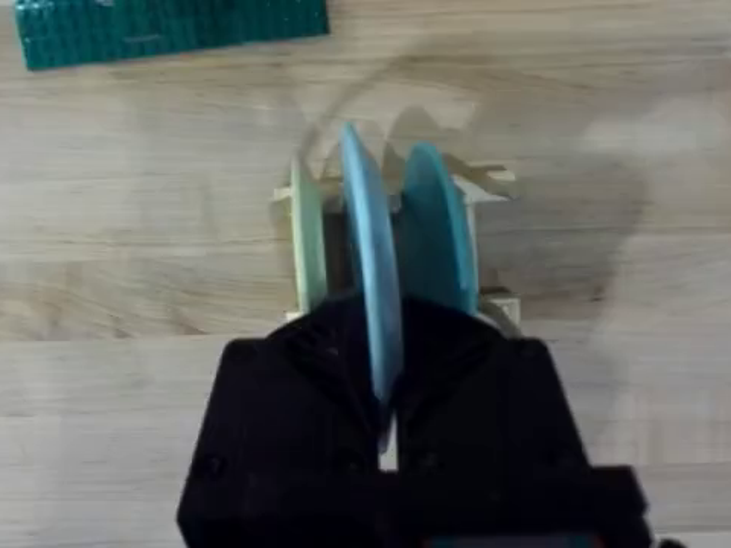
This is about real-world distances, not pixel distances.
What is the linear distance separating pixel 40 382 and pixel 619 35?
0.376 metres

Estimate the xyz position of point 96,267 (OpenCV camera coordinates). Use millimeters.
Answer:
(-151, -4, 318)

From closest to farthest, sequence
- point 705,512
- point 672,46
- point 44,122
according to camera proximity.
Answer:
point 672,46 → point 44,122 → point 705,512

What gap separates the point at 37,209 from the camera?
1.027ft

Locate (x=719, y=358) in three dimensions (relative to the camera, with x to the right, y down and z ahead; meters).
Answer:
(0.203, 0.048, 0.313)

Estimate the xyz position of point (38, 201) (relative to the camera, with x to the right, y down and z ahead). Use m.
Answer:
(-0.180, -0.040, 0.312)

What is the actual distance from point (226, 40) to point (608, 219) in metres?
0.225

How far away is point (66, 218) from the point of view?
0.313m

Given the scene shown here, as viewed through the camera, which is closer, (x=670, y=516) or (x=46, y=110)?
(x=46, y=110)

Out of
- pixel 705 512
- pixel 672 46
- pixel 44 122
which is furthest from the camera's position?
pixel 705 512

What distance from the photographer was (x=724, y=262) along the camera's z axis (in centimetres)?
30.3

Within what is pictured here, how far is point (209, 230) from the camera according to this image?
31.1 cm

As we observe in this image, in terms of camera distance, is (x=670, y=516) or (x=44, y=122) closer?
(x=44, y=122)

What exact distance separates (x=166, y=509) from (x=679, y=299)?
1.072ft

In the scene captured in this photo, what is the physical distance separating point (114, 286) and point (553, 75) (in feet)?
0.875

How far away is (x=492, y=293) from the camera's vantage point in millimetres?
307

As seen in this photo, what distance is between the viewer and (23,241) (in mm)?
317

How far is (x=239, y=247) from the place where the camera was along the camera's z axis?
312 mm

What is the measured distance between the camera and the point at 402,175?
0.986 ft

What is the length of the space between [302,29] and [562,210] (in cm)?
16.8

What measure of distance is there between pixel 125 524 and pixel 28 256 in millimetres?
172

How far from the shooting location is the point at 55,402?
33.4cm

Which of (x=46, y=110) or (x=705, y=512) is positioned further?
(x=705, y=512)
